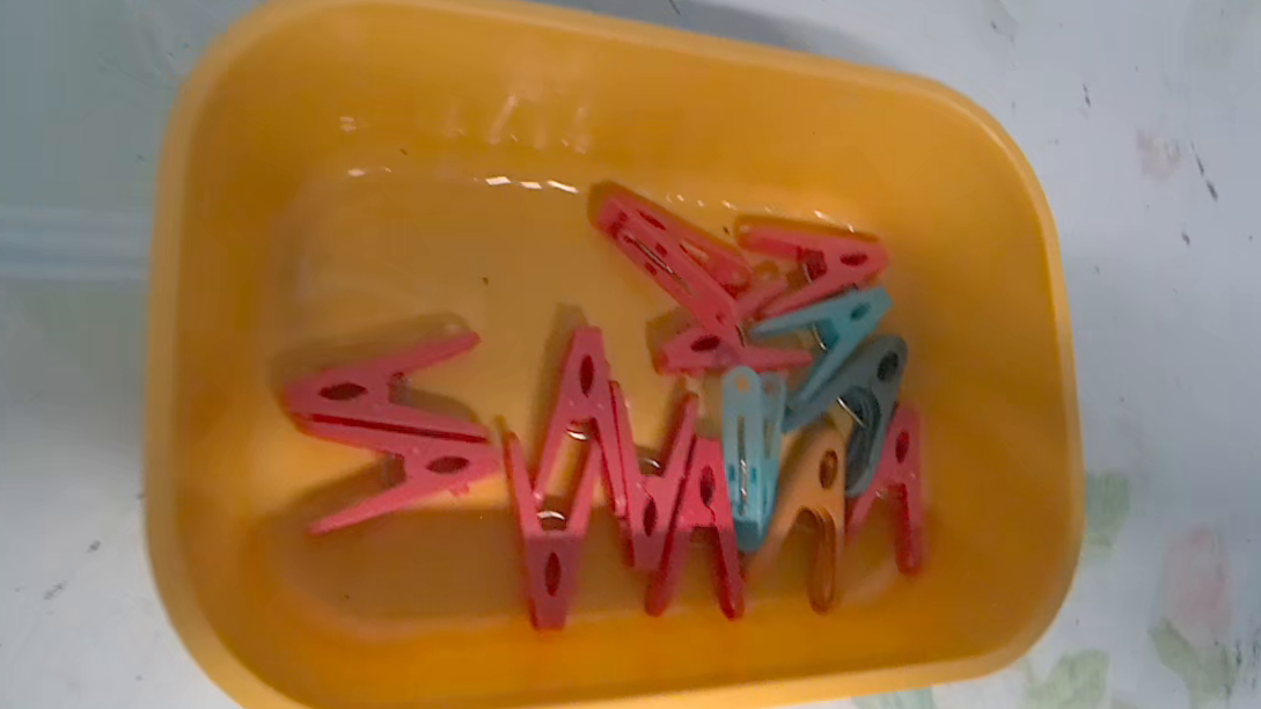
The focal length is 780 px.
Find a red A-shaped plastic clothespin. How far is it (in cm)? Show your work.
Location: (344, 403)
Edges: (374, 359), (413, 503)
Size in pixels = √((413 − 374)² + (503 − 359)²) = 149 px
Real size ≈ 4.0 cm
Distance = focal length × real size / size in pixels = 780 × 4.0 / 149 = 20.9 cm
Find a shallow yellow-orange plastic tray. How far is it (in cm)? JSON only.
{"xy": [398, 129], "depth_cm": 23.2}
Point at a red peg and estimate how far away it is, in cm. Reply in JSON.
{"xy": [552, 543], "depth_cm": 23.5}
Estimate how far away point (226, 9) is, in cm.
23.4
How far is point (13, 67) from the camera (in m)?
0.214
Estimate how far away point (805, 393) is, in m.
0.271
